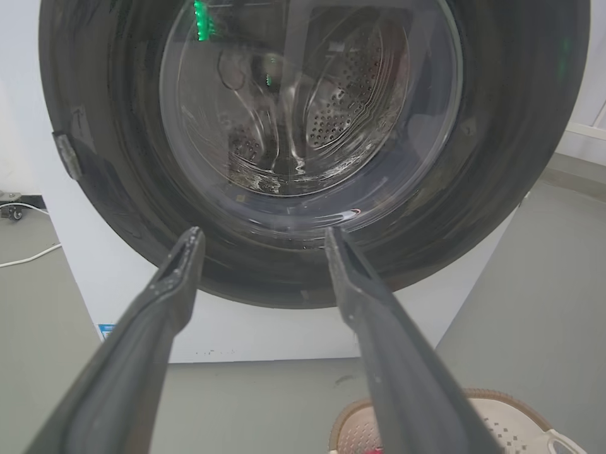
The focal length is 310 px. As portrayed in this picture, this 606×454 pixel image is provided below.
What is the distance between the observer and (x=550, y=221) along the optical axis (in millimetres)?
1141

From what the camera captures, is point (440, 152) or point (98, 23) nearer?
point (98, 23)

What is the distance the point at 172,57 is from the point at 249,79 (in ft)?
0.296

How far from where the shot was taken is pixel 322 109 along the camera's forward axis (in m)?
0.384

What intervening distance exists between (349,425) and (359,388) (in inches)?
7.69

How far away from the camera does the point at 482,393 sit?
45.4 cm

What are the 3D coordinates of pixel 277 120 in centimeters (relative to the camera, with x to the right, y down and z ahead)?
(-3.2, -13.5, 38.5)

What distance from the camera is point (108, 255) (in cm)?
40.4

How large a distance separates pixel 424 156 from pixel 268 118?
19.2 centimetres

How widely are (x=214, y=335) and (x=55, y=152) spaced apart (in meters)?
0.371

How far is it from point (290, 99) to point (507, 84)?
22.2cm

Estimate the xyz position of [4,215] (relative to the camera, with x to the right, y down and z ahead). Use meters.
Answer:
(-1.016, -0.036, 0.941)

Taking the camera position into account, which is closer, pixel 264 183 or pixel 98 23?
pixel 98 23

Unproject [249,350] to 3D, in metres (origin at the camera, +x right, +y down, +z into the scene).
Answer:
(-0.099, 0.231, 0.576)

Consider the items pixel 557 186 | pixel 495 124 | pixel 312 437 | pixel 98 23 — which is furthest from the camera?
pixel 557 186

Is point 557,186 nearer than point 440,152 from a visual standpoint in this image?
No

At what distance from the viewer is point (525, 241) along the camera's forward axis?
3.372ft

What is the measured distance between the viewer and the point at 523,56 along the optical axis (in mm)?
289

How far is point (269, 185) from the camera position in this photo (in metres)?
0.424

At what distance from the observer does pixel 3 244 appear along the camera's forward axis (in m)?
0.842

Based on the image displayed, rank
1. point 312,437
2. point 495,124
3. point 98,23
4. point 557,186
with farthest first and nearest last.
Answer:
point 557,186, point 312,437, point 495,124, point 98,23

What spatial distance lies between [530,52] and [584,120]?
1526 mm

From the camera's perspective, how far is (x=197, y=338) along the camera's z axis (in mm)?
536
